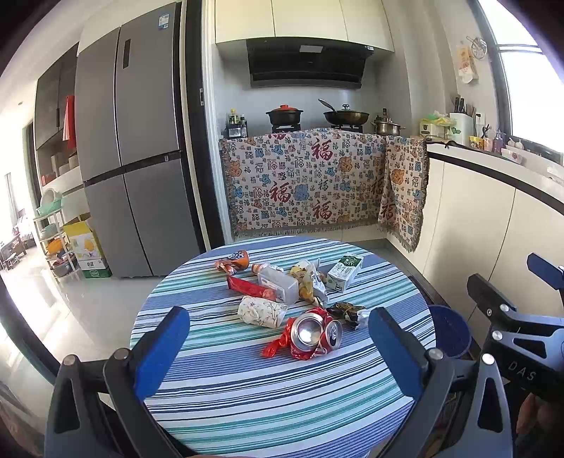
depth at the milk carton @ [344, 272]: 459mm
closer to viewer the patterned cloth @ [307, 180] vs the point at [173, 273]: the point at [173, 273]
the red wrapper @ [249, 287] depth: 442mm
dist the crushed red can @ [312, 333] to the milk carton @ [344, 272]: 189mm
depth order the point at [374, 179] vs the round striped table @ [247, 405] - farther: the point at [374, 179]
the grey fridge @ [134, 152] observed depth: 964mm
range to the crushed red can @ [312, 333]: 312mm
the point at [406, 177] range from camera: 986mm
